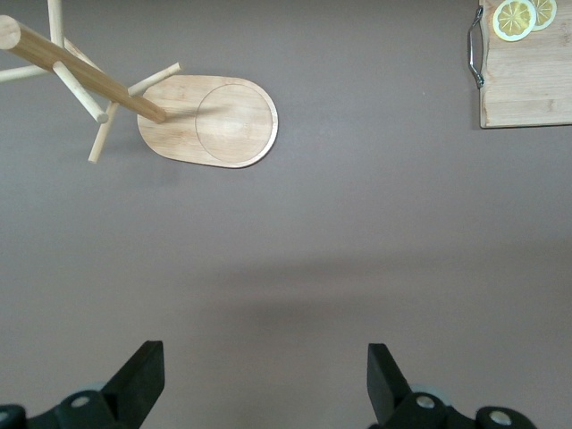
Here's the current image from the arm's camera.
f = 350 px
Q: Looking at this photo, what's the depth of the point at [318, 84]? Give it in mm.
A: Roughly 534 millimetres from the viewpoint.
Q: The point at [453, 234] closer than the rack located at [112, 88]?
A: nope
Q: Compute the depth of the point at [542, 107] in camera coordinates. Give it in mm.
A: Close to 511 millimetres.
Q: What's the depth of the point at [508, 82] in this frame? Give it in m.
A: It's 0.510 metres away.
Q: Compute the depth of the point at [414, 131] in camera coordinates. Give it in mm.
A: 536 millimetres.
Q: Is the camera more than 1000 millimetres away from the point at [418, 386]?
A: nope
